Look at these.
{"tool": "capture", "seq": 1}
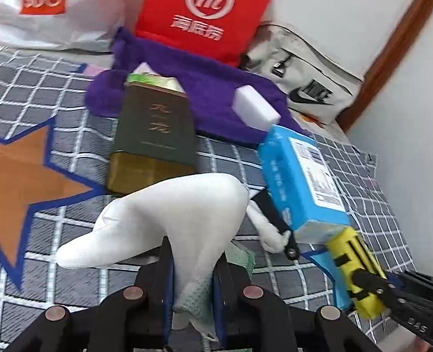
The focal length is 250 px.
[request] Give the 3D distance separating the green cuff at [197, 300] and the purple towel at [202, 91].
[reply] ~39.9cm.
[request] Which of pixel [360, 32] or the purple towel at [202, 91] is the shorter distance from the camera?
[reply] The purple towel at [202, 91].
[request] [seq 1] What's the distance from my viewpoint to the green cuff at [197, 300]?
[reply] ~9.7cm.
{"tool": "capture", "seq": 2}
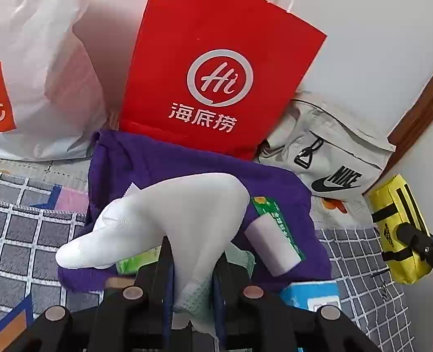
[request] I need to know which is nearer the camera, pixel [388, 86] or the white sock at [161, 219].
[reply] The white sock at [161, 219].
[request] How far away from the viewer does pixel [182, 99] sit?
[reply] ~32.5cm.
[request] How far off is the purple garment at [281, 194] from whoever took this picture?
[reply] ~43.6cm.
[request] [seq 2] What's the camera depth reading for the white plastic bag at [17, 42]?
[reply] ~14.5cm.
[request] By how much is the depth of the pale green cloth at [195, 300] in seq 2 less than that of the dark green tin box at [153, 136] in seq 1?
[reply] 12.3cm.
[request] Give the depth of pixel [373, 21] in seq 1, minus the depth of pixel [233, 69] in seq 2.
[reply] 26.1cm.
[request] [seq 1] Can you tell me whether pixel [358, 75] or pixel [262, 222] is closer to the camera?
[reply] Pixel [262, 222].
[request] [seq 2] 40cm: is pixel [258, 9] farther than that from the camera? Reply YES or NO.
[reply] NO.
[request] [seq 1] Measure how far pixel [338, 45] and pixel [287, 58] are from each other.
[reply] ~27.3cm.
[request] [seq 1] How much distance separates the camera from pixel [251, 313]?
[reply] ~7.0cm.
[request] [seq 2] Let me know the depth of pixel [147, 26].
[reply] ~24.2cm.
